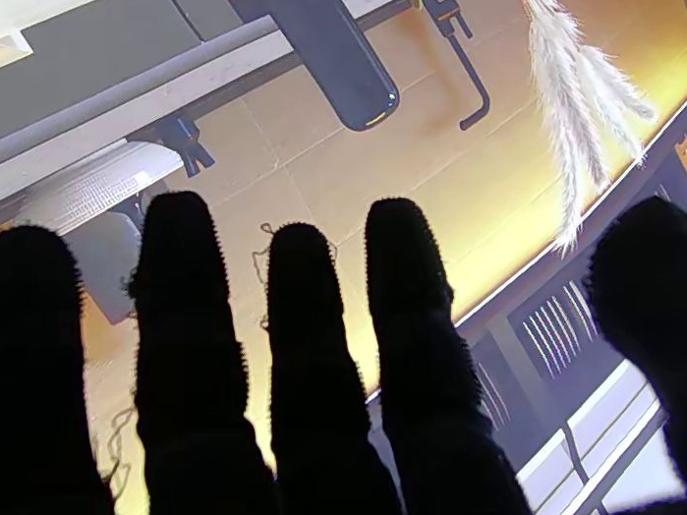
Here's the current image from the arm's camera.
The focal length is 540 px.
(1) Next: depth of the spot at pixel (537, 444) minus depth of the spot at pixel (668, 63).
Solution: -20.2 cm
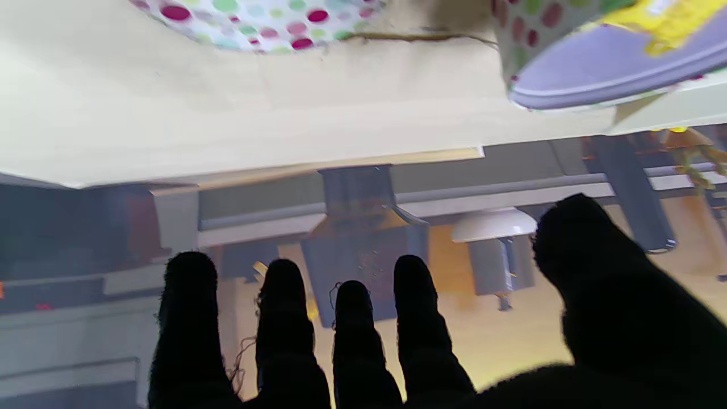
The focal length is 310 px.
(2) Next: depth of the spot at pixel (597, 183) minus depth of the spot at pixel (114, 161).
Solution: 15.8 cm
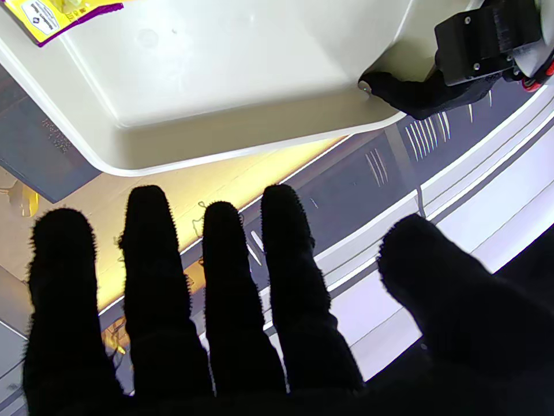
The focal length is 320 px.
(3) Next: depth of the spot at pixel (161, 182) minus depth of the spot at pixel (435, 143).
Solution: -20.5 cm
